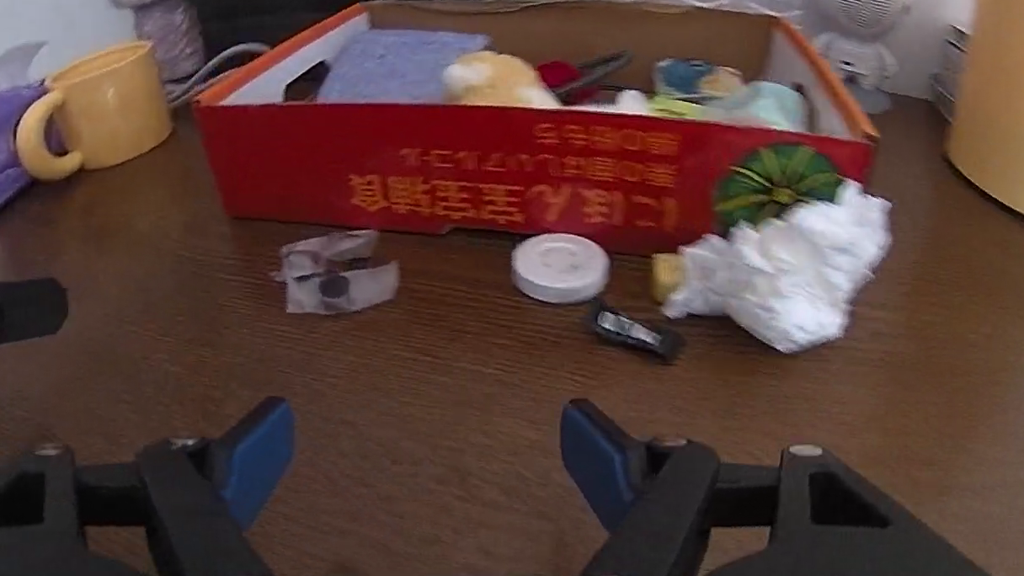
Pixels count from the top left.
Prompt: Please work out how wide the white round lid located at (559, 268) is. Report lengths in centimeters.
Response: ~4.2 cm

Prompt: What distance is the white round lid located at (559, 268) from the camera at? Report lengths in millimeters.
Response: ~262 mm

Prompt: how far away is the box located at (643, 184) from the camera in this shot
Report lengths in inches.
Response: ~10.0 in

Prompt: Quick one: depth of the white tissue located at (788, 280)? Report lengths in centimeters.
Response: ~19.7 cm

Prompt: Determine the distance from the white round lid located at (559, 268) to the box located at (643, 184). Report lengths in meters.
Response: ~0.051 m

